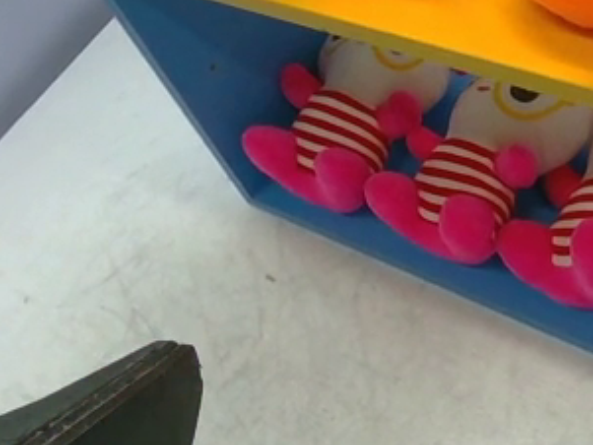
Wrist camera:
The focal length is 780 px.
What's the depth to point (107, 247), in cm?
73.4
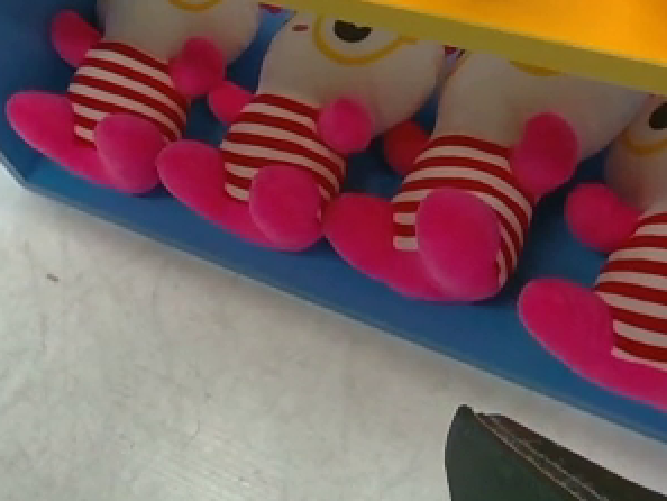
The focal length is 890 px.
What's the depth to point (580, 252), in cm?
49.1
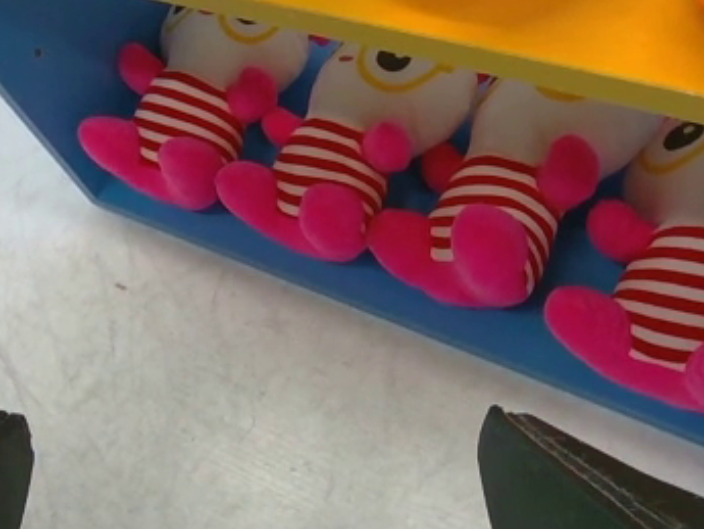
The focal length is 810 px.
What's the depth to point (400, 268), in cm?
49.6
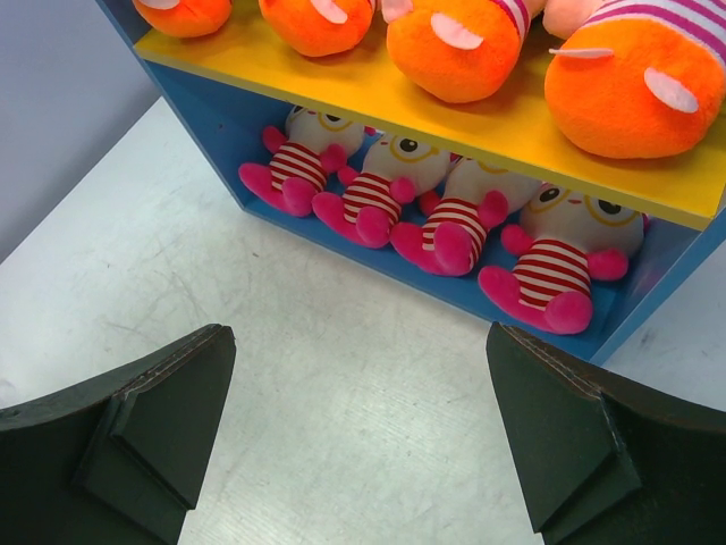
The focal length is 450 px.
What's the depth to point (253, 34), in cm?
39.3
